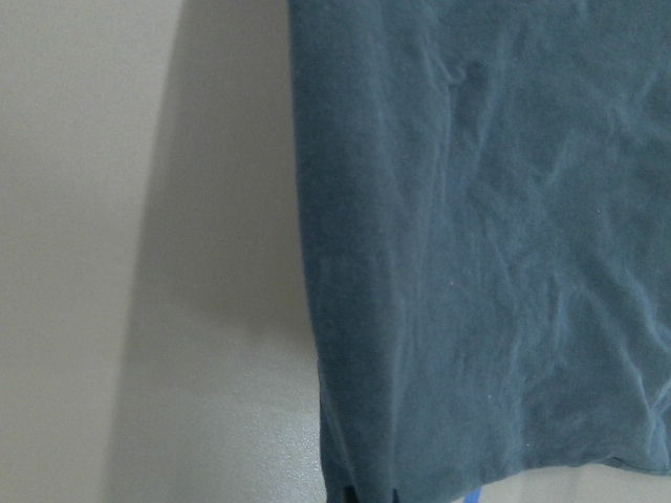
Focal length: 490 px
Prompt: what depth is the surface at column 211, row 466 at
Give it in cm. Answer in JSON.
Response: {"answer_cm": 21.0}

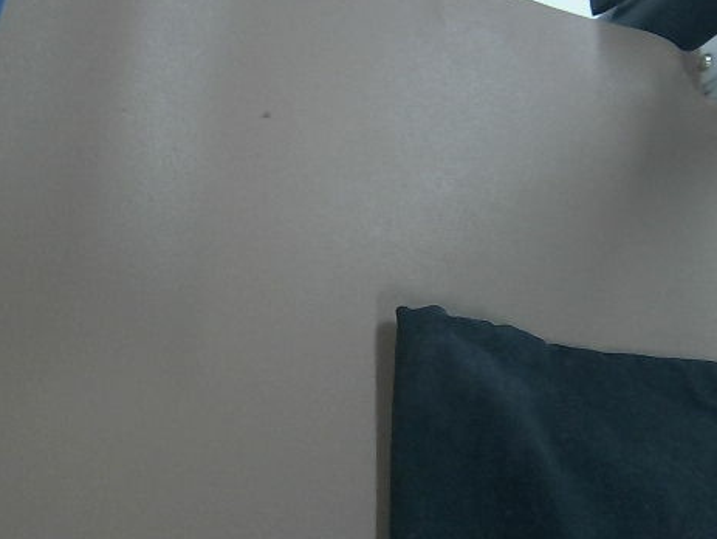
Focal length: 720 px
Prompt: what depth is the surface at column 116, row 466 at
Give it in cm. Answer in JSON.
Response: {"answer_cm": 25.6}

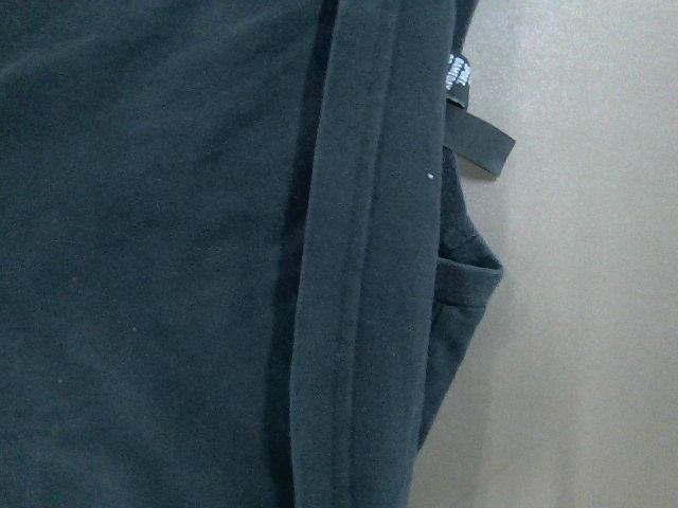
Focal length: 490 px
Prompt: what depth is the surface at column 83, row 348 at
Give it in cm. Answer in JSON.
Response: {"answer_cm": 18.0}

